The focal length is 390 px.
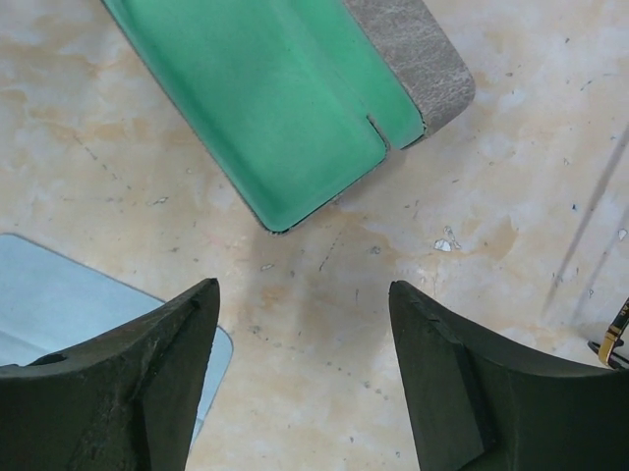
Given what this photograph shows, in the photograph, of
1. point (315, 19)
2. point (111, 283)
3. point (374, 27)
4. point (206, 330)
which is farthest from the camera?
point (111, 283)

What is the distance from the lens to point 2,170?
0.619ft

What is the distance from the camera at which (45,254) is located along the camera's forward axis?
192mm

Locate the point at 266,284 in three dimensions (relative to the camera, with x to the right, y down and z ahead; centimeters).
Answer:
(-2.3, 2.2, 18.9)

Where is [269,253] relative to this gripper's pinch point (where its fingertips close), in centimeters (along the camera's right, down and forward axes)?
(-1.8, -1.3, 3.9)

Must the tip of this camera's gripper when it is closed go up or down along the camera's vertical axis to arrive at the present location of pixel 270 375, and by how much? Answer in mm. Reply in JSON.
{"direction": "down", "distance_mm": 49}

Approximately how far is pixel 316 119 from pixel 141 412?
138 millimetres

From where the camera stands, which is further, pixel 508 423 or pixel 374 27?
pixel 374 27

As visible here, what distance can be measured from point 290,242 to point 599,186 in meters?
0.147

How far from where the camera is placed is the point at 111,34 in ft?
0.589

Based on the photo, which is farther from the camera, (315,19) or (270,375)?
(270,375)

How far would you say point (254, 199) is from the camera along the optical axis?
0.592 feet

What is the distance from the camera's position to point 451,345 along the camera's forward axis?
0.288ft

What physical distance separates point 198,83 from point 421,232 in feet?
0.412

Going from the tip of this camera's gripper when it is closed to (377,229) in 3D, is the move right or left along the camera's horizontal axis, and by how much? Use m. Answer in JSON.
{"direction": "right", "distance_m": 0.034}

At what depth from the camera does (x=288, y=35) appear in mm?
174

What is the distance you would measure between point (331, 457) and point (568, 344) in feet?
0.431

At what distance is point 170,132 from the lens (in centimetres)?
18.3

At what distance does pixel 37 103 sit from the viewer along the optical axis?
0.606 feet

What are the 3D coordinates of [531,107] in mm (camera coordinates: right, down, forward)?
(100, -61, 176)

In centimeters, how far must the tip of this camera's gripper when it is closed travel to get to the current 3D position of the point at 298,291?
4.1

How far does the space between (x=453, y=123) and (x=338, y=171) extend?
0.058 metres

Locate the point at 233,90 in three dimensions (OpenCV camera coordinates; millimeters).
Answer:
(-37, -69, 177)

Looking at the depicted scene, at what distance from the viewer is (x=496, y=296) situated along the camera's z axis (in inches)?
7.30

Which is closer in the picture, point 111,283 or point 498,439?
point 498,439

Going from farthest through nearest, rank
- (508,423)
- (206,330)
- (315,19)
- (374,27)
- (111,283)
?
(111,283)
(315,19)
(206,330)
(374,27)
(508,423)

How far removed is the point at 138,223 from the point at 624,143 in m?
0.233
